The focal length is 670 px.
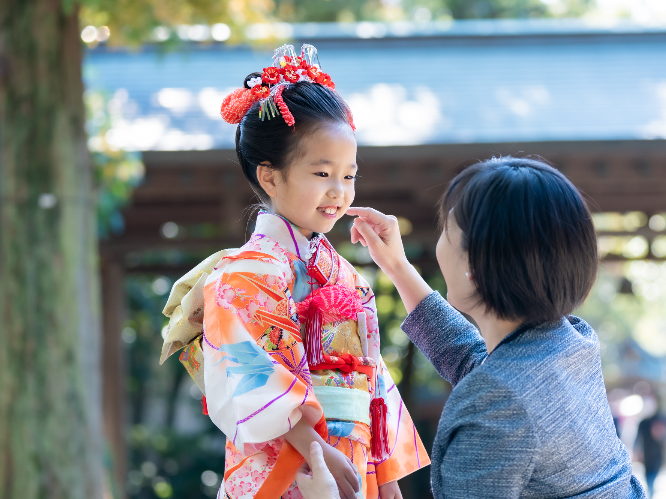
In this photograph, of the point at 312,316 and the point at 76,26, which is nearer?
the point at 312,316

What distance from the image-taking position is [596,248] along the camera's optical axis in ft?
3.69

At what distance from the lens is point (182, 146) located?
13.4ft

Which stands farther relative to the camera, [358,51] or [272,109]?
[358,51]

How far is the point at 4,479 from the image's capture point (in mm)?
2890

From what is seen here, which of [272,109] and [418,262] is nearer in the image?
[272,109]

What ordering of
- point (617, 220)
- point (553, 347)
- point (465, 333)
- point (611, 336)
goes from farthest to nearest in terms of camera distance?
1. point (611, 336)
2. point (617, 220)
3. point (465, 333)
4. point (553, 347)

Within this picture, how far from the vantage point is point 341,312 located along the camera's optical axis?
1.25 meters

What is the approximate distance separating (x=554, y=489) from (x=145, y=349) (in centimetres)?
837

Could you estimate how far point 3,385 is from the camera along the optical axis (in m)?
2.91

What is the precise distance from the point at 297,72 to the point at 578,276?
0.66m

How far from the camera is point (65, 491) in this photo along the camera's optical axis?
2.85 metres

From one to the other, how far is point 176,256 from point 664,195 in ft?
17.4

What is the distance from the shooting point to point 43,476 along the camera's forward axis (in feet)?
9.32

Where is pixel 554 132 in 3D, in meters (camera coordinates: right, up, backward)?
(1.38, 0.73, -4.21)

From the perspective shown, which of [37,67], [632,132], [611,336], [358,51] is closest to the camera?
[37,67]

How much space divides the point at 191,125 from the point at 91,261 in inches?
61.1

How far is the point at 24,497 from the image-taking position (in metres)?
2.84

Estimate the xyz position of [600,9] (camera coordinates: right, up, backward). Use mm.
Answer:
(4755, 4272, -12009)

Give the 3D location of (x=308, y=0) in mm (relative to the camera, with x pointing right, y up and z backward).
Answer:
(-365, 3669, -9830)

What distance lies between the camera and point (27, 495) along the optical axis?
2.84 meters

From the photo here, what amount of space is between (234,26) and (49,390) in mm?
2339

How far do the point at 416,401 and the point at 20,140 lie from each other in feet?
18.0
